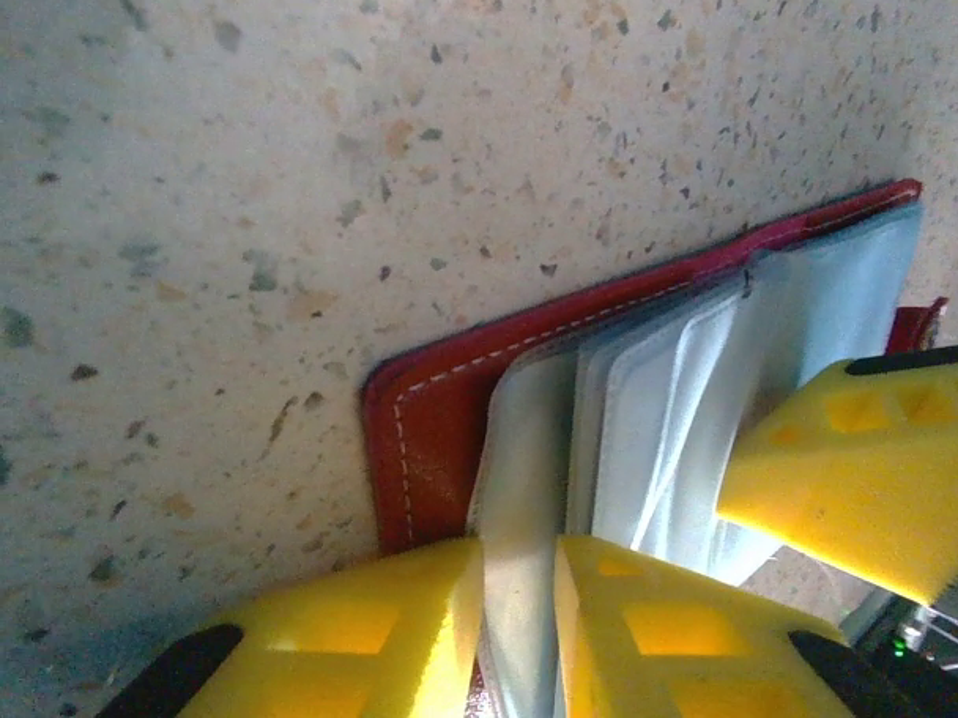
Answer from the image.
Is the target, the card holder at (418, 435), left or right of where the fingers are?

left

In the eye-in-hand camera, how far vertically is the card holder at (418, 435) from the gripper's approach line?

up 2.6 centimetres

